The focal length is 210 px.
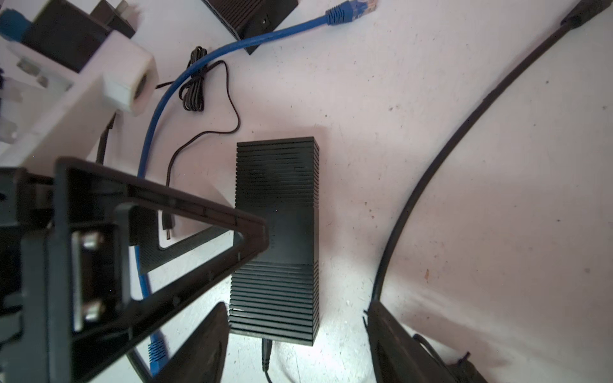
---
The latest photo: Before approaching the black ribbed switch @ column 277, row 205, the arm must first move 1.2 centimeters left and 0.3 centimeters up.
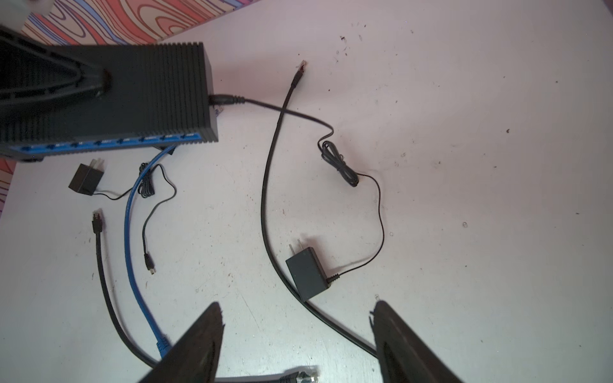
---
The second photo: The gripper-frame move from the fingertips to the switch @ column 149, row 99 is 10.2 centimeters left, 7.3 centimeters up and 10.5 centimeters forward.
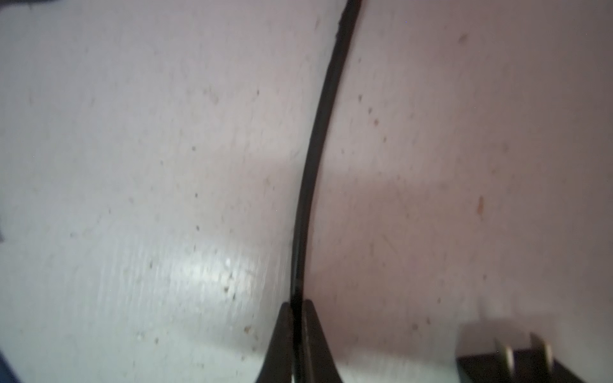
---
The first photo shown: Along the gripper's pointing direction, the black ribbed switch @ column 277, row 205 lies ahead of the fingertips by 8.2 centimeters.
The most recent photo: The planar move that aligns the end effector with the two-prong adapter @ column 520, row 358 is 9.2 centimeters right and 0.8 centimeters down.
